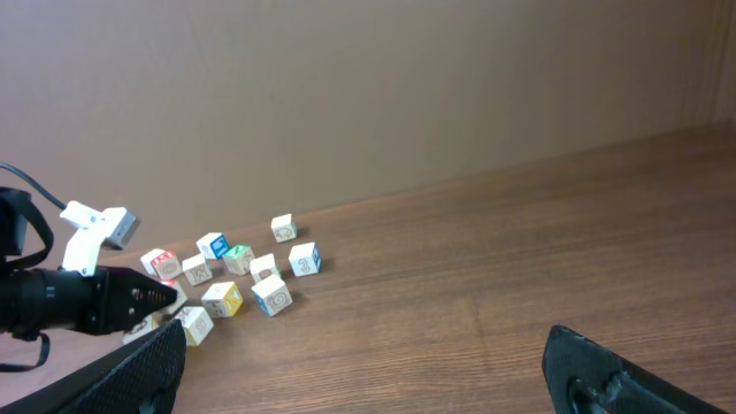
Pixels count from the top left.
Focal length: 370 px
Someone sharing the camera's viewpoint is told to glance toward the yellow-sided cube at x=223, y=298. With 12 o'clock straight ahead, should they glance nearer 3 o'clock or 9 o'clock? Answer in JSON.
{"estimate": "9 o'clock"}

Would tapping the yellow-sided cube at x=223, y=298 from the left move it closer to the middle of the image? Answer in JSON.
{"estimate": "yes"}

